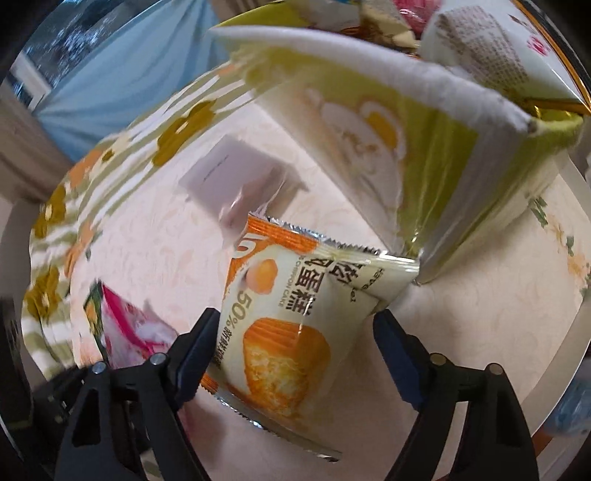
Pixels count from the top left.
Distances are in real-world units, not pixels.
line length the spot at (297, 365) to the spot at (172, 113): 99.5 cm.
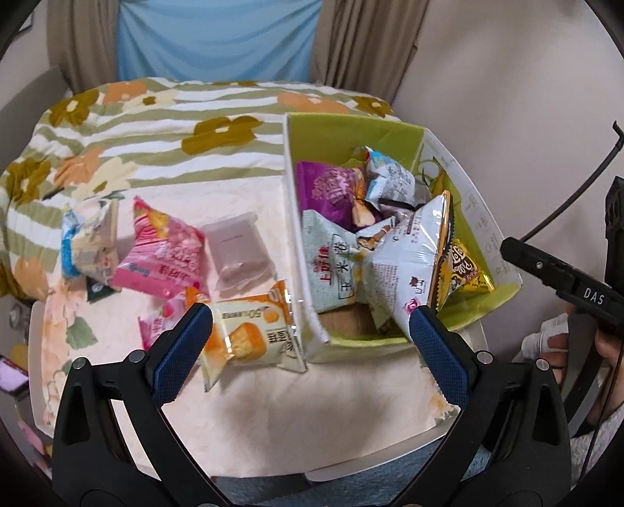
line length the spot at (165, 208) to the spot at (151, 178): 40.1 cm.
